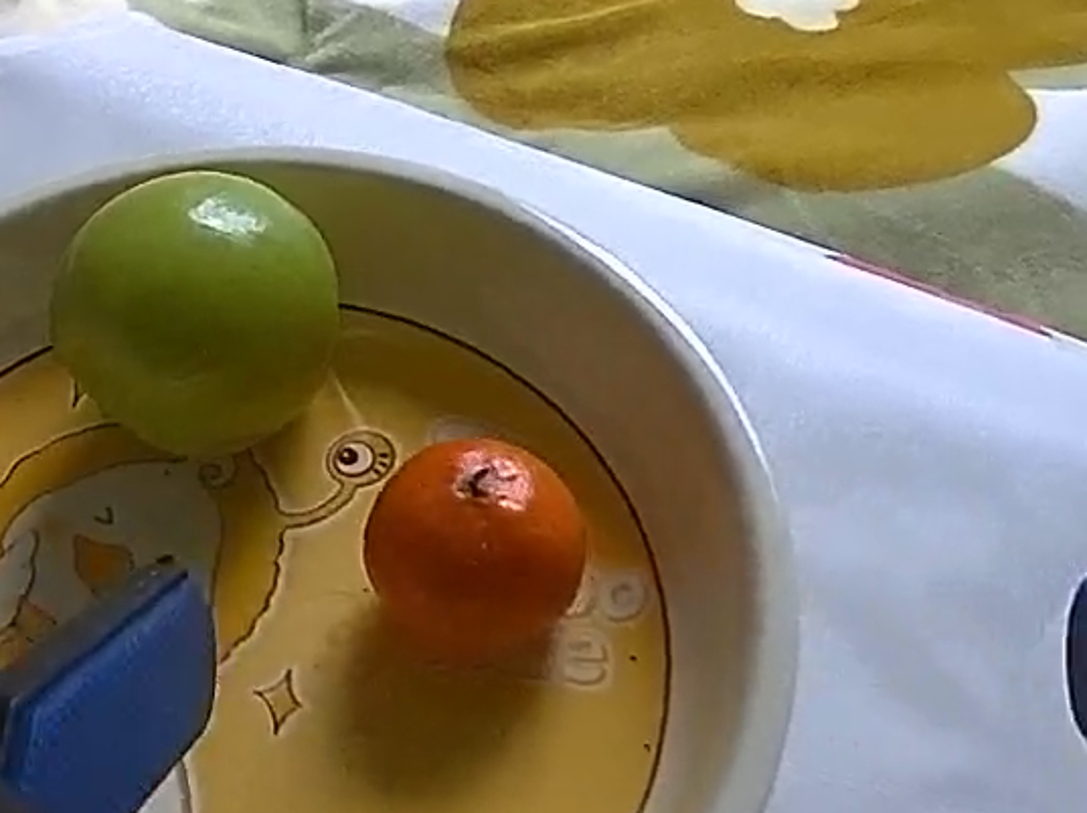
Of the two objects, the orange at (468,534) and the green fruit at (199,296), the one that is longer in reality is the green fruit.
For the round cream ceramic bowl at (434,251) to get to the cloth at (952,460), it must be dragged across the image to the right.
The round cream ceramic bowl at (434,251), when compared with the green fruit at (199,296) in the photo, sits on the right.
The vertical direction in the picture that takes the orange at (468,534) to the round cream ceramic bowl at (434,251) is up.
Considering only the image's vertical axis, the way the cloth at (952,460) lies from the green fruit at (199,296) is down.
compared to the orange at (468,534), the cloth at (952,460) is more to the right in this shot.
